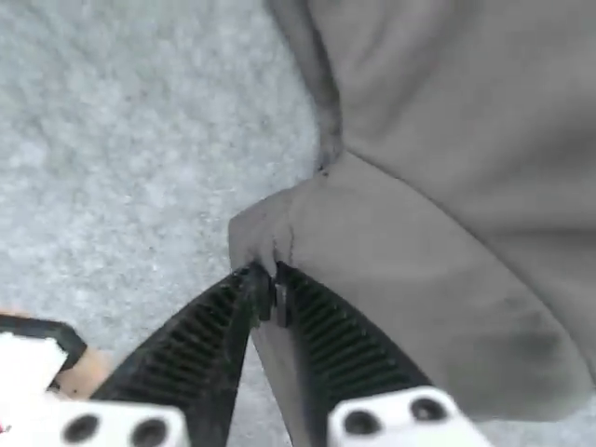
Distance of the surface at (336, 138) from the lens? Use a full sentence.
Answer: The camera is separated from the surface at (336, 138) by 0.124 meters.
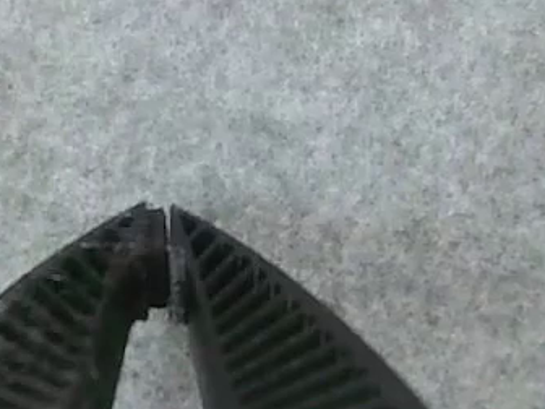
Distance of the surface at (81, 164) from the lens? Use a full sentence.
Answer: The camera is separated from the surface at (81, 164) by 0.134 meters.
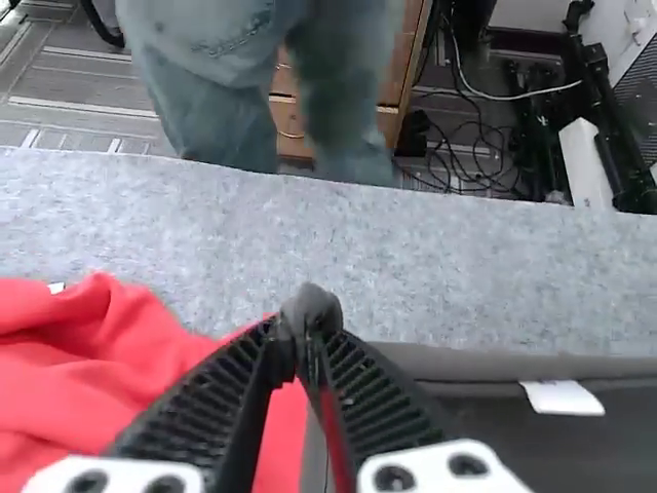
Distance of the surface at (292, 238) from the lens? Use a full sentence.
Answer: The camera is separated from the surface at (292, 238) by 0.311 meters.
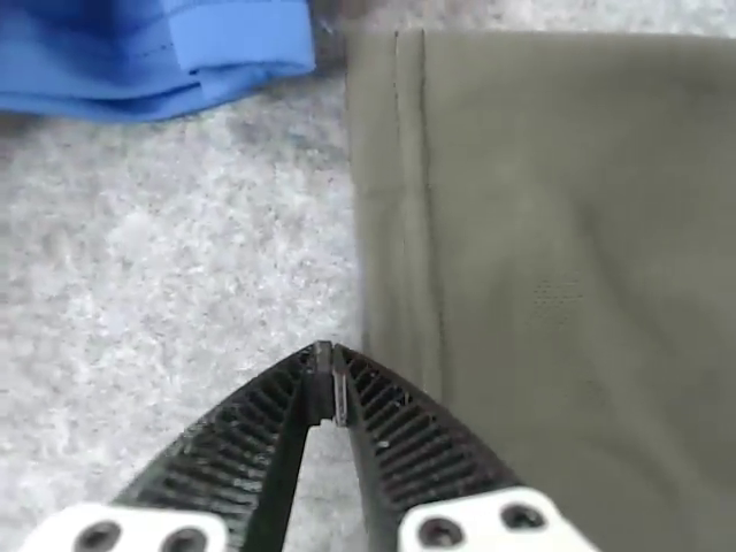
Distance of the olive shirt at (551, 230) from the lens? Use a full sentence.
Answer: The camera is separated from the olive shirt at (551, 230) by 0.130 meters.
